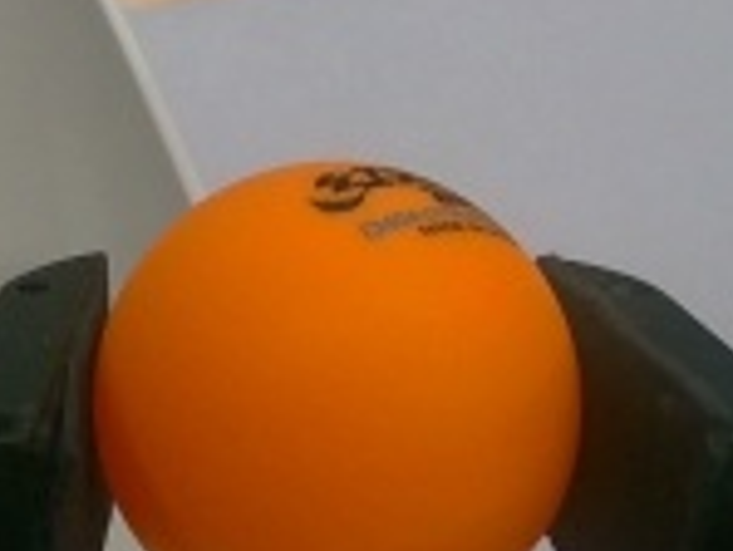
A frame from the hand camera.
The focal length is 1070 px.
Give me the range from the camera to the spot at (533, 125). (Unit: cm)
Approx. 32.9 cm.
Is the spot at (641, 22) nearer to the camera than the spot at (464, 189), or the other way round?
The spot at (464, 189).
Depth of the spot at (489, 179) from the viewer? (Unit: cm)
Approx. 31.4 cm.
Let me check the distance from the spot at (464, 189) to the spot at (268, 120). (Unit: cm)
Approx. 6.0 cm.
Which is the more distant of the spot at (71, 56) and the spot at (268, 120)?
The spot at (268, 120).
what is distance of the spot at (661, 100) to the camera
(Unit: cm)
Approx. 34.6 cm.
